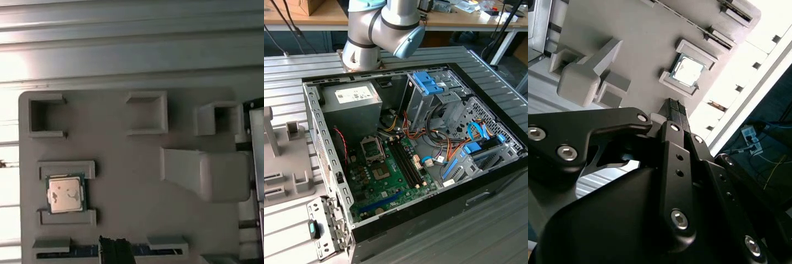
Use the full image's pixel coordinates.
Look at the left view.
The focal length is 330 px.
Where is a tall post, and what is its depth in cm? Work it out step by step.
Pixel: (205, 172)
Endpoints: (203, 199), (206, 152)
Size in the image = sqrt((206 - 203)^2 + (199 - 152)^2) = 47 px
True size ≈ 2.8 cm
Depth = focal length * true size / size in the image = 330 * 2.8 / 47 = 19.7 cm
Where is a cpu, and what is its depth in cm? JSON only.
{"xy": [65, 193], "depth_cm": 31.5}
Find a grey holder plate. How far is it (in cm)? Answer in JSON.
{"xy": [116, 131], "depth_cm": 33.1}
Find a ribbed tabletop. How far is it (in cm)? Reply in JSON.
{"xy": [116, 22], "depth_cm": 34.3}
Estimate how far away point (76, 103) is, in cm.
33.2
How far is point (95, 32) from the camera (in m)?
0.342
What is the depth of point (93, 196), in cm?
32.9
